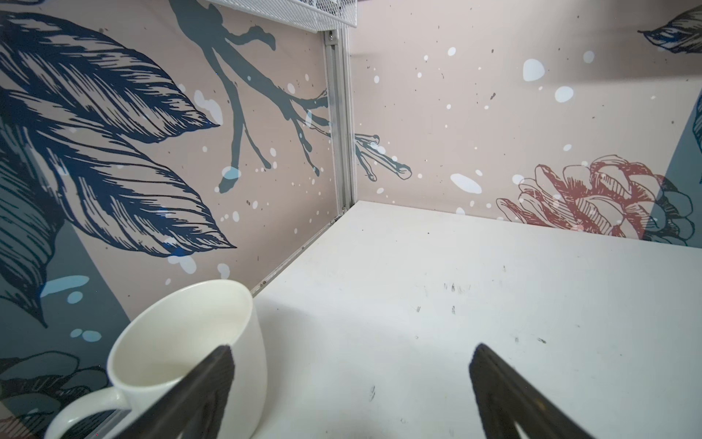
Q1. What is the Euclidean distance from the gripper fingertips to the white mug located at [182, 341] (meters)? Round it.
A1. 0.16 m away.

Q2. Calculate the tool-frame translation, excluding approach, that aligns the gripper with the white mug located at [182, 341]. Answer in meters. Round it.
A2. Shift 0.13 m left and 0.08 m down.

